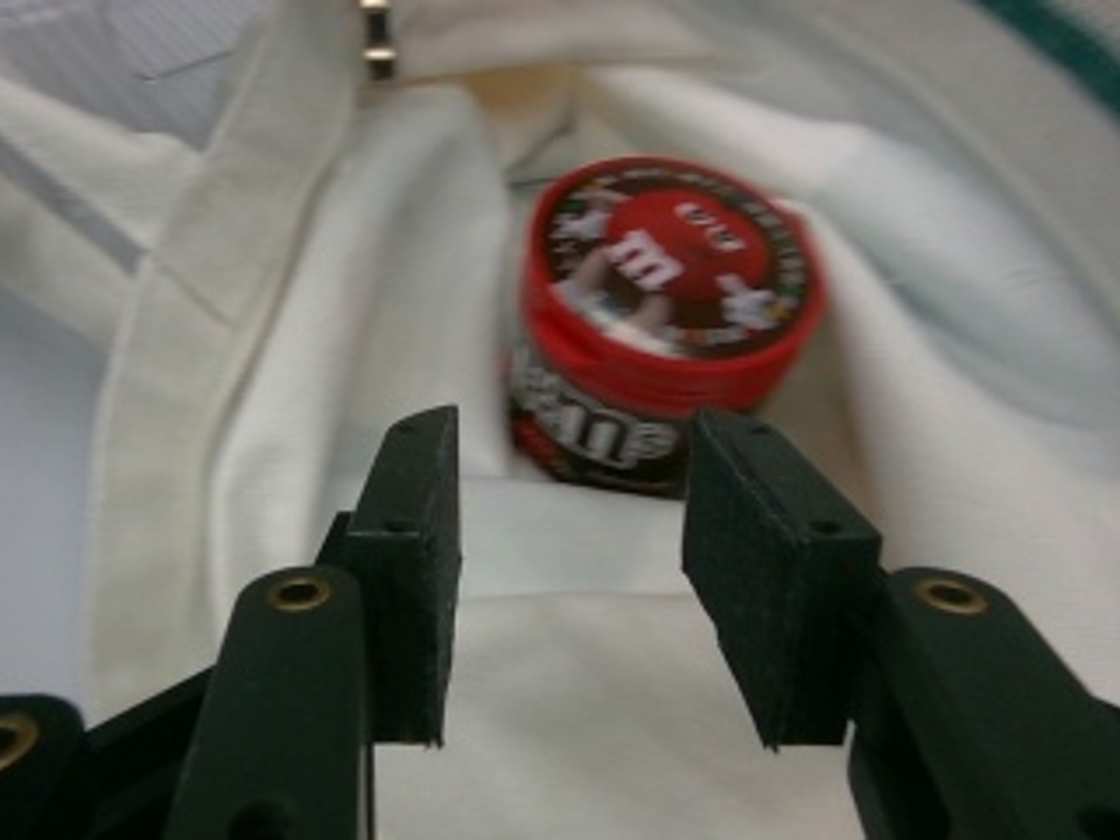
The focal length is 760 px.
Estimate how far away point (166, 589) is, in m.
0.164
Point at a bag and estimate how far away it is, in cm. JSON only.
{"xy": [271, 253], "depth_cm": 18.6}
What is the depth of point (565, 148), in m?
0.274
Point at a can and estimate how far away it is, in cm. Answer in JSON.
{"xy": [673, 295], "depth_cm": 15.2}
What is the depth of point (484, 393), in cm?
19.0
